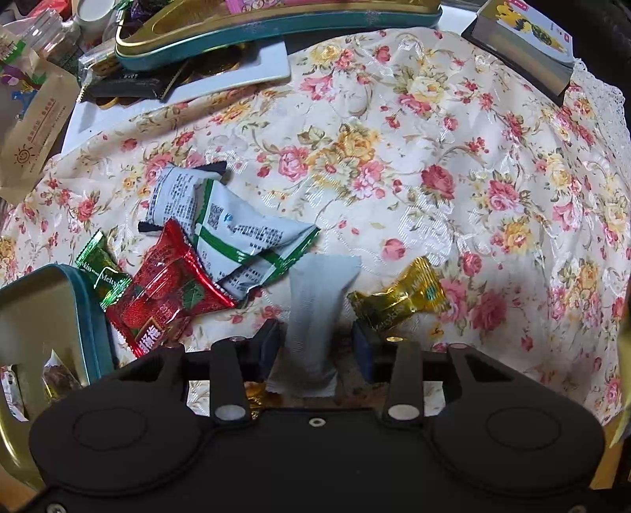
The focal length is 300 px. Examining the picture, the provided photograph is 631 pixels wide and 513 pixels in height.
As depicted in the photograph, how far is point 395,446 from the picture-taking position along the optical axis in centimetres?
5.0

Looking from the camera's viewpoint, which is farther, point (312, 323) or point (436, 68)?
point (436, 68)

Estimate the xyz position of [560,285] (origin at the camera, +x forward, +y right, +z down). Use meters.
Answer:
(0.162, 0.179, 0.021)

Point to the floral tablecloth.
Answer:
(394, 166)

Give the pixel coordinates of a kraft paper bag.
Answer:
[31, 126]

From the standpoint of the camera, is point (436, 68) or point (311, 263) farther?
point (436, 68)

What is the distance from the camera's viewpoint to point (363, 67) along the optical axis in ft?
0.618

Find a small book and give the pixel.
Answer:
(524, 43)

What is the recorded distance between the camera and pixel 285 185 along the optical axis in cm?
17.9

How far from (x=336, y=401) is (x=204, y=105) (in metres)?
0.220

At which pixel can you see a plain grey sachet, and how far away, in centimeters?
(315, 315), 15.8 centimeters

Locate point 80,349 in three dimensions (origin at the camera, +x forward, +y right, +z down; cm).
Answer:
(13.4, -15.1, 5.9)

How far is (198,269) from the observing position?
0.150 m

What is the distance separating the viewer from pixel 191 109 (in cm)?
18.7

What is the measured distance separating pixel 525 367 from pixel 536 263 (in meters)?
0.069

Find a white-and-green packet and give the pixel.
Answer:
[245, 245]

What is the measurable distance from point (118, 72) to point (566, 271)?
0.414 meters

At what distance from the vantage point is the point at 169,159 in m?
0.189

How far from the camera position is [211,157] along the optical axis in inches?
7.24

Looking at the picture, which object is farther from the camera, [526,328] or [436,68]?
[436,68]

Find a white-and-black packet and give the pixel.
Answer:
(173, 197)

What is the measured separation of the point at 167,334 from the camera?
0.468ft

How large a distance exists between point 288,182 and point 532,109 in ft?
0.750
